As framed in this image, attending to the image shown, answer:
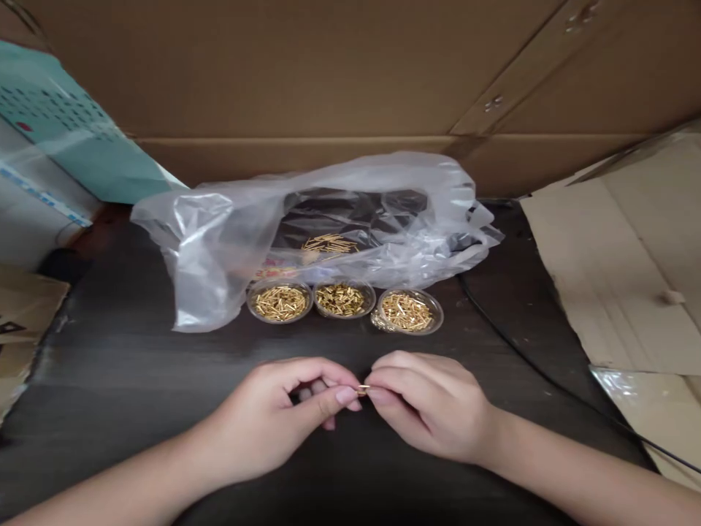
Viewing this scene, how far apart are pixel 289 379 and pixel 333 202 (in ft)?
1.018

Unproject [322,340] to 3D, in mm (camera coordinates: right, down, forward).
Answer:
(-33, 119, 270)

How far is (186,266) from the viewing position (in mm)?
117

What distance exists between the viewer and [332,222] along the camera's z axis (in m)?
0.362

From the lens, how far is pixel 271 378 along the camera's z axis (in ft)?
0.550

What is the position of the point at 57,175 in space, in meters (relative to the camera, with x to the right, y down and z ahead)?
(-0.387, -0.156, 0.247)

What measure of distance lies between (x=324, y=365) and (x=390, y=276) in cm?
16.4

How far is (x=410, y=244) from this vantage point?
0.339m

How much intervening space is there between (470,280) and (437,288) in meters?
0.058

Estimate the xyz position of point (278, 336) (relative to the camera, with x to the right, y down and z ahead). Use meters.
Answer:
(-0.084, 0.113, 0.259)

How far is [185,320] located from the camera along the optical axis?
0.124 meters

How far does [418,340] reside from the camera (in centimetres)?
29.9

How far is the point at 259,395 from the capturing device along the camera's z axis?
0.158m

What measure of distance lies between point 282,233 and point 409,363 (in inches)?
10.22

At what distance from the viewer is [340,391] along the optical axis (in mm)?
182

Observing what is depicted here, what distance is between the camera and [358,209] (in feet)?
1.246
